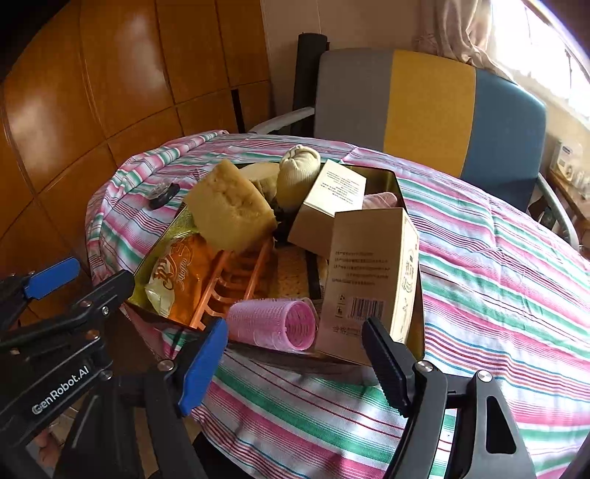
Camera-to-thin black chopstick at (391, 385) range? not in frame
